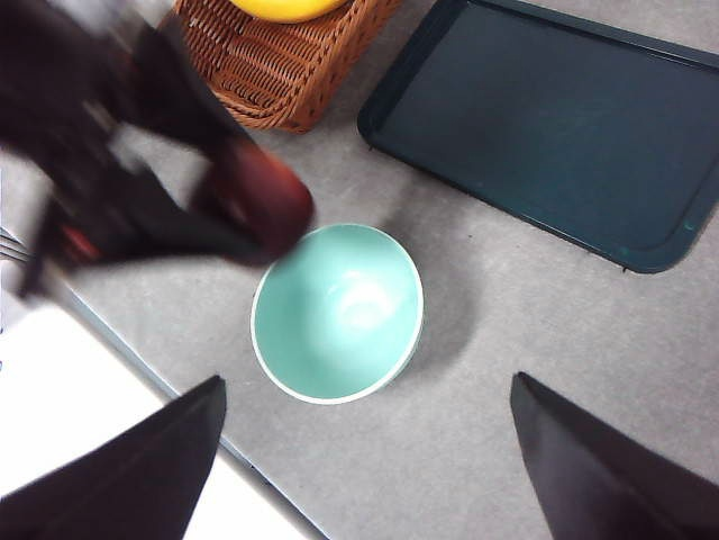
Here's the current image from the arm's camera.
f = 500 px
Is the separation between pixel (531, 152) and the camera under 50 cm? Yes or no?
yes
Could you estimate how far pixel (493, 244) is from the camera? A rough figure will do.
37 cm
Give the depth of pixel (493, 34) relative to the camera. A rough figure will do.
42 cm
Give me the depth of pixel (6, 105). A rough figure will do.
17 cm
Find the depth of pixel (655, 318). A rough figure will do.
32 cm
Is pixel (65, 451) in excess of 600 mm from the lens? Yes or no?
no
